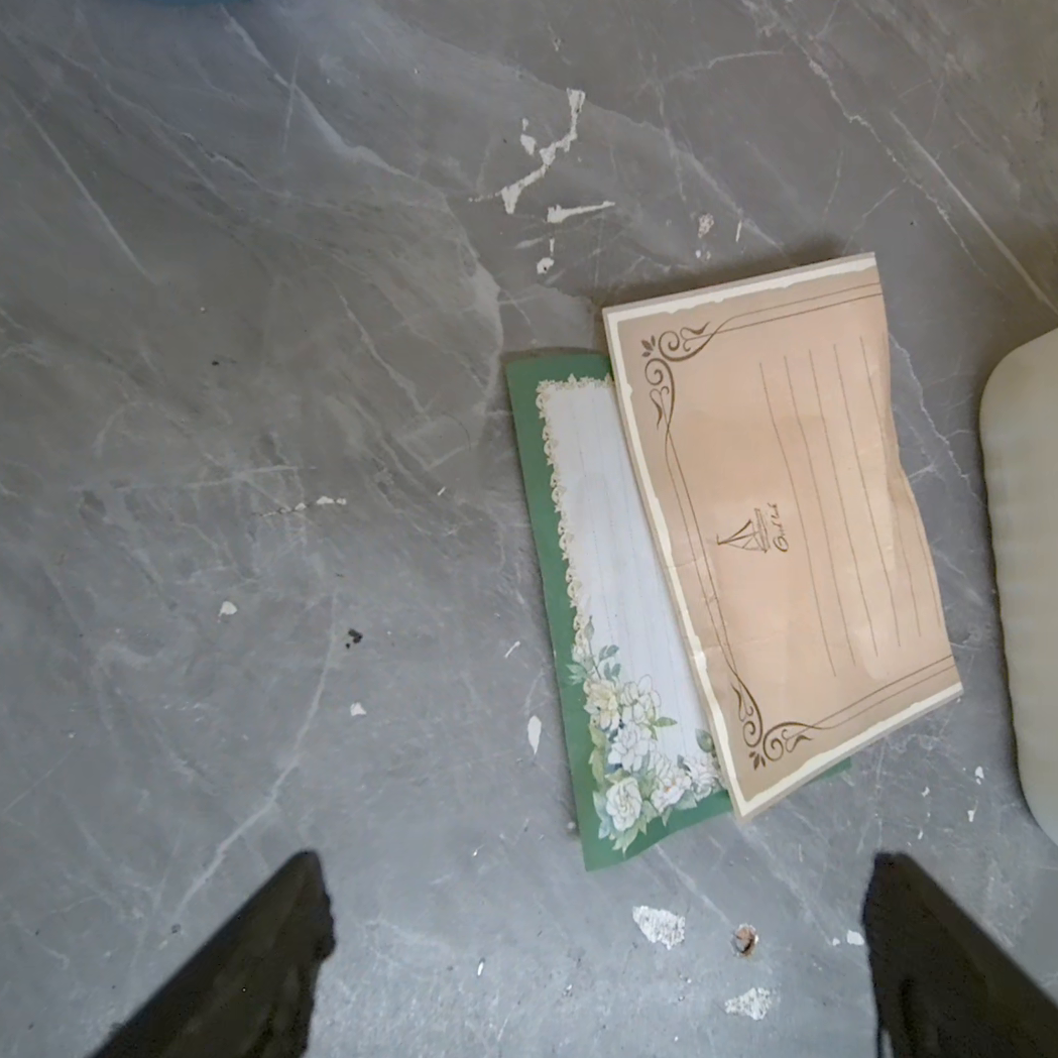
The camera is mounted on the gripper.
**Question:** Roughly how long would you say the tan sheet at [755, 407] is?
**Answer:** 183 millimetres.

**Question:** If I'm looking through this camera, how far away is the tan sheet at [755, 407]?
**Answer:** 271 millimetres.

